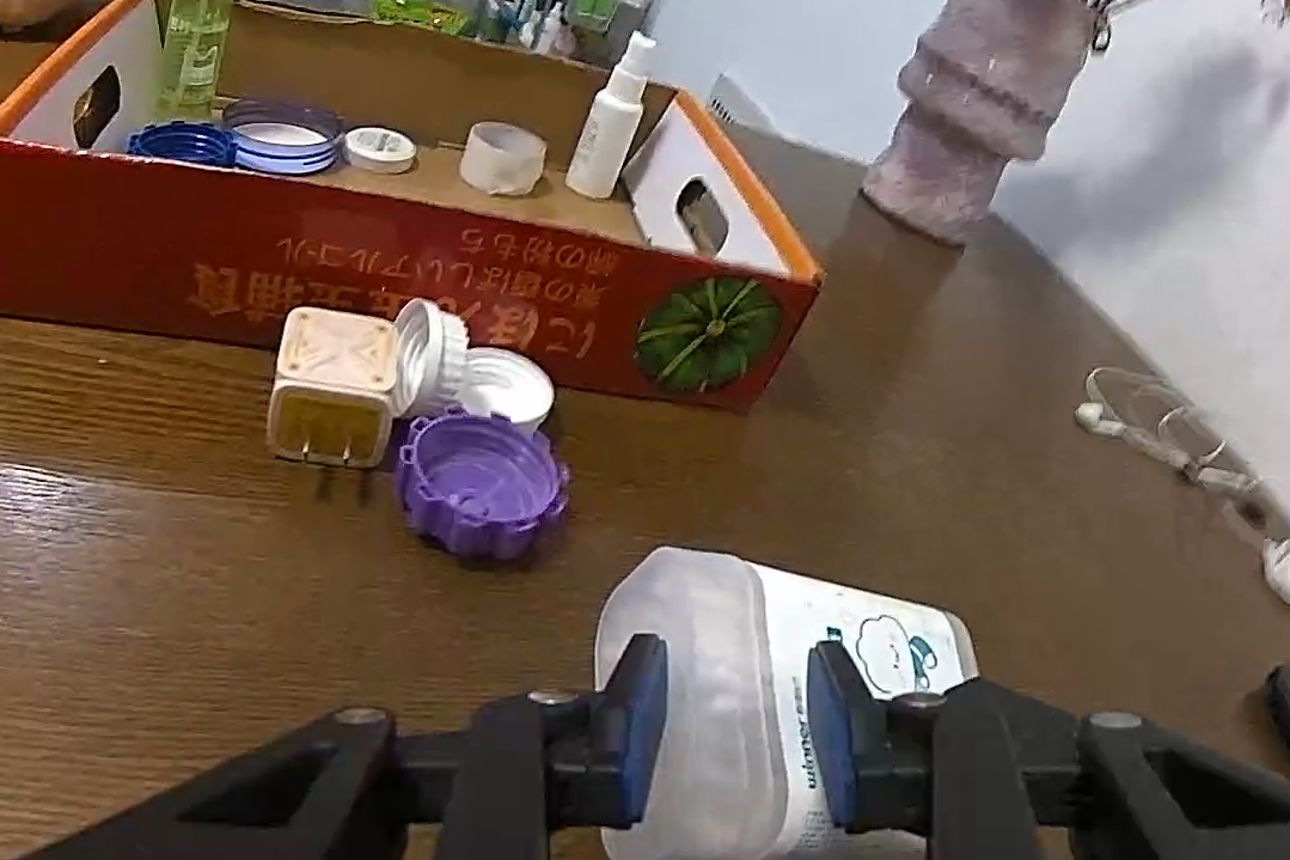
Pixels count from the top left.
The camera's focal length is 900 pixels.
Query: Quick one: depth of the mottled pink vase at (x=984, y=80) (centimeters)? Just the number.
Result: 63.5
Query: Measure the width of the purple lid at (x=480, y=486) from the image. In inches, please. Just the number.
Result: 2.1
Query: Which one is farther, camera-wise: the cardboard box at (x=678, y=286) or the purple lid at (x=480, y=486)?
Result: cardboard box
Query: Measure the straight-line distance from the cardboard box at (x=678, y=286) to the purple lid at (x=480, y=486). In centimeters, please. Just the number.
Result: 11.1
